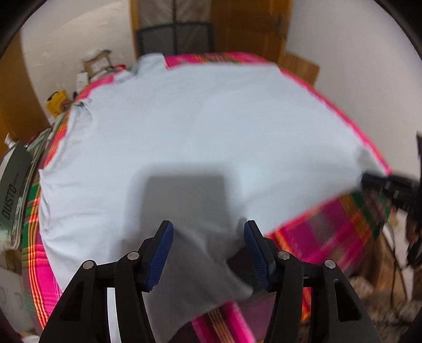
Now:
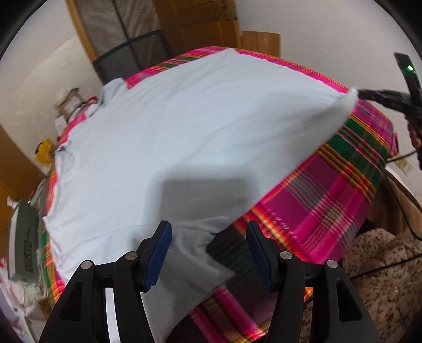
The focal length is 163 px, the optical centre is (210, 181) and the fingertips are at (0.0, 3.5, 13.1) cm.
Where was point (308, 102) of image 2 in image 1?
[336, 146]
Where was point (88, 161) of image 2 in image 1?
[104, 127]
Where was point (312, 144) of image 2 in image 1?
[333, 188]
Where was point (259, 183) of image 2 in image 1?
[281, 209]
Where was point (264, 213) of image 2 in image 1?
[284, 237]
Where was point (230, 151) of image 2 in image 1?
[255, 171]
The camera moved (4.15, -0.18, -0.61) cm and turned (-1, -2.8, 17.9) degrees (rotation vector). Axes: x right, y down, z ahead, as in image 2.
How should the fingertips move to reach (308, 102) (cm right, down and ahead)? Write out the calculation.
Same point in image 1: (336, 146)
Lens distortion: too large to triangulate
Estimated depth: about 21.8 cm
Right of the camera: about 16.6 cm
Down from the camera: about -13.5 cm
From the fingertips = (right, down, depth) - fingertips = (16.6, -13.5, 21.8) - (0.0, 3.5, 13.1) = (16.6, -17.0, 8.7) cm
Between the fingers? no
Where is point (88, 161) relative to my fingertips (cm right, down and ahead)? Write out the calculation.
Same point in image 1: (104, 127)
Lens distortion: too large to triangulate
Estimated depth: about 23.6 cm
Right of the camera: about -22.5 cm
Down from the camera: about -3.7 cm
From the fingertips = (right, down, depth) - fingertips = (-22.5, -3.7, 23.6) - (0.0, 3.5, 13.1) = (-22.5, -7.2, 10.5) cm
Between the fingers? no
